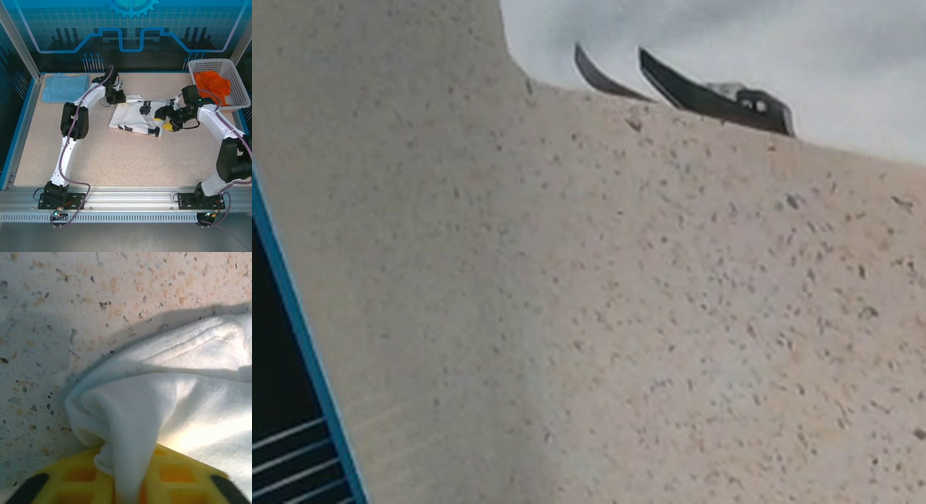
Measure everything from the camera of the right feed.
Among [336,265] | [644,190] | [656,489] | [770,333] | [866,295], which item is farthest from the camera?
[336,265]

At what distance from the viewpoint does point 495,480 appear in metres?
0.535

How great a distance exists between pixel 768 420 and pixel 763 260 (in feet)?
0.187

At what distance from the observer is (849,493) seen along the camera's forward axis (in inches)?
11.51

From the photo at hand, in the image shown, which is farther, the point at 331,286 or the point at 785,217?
the point at 331,286

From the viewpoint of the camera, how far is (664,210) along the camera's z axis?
12.94 inches

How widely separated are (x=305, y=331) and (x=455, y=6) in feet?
1.531

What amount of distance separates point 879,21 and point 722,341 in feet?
0.436

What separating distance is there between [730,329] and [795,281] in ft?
0.132

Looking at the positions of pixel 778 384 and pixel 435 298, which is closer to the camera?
pixel 778 384

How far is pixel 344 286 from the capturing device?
63.9 centimetres

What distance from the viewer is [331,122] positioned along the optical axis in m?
0.560

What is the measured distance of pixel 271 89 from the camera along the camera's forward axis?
62.8cm

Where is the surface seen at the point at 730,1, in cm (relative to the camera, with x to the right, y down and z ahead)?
(3.6, -6.2, 25.0)

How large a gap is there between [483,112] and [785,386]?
0.587 feet

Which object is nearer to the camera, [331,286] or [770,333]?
[770,333]

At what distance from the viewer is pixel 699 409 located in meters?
0.348

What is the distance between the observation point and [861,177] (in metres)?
0.251

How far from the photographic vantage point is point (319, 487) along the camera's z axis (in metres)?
0.826

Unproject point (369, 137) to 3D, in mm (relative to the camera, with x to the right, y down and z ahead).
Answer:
(-106, -56, 523)

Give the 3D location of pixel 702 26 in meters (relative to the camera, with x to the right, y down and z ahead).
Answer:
(0.030, -0.058, 0.259)

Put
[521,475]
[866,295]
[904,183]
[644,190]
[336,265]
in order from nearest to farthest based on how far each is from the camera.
[904,183] → [866,295] → [644,190] → [521,475] → [336,265]

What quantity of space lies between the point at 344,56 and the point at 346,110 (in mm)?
31
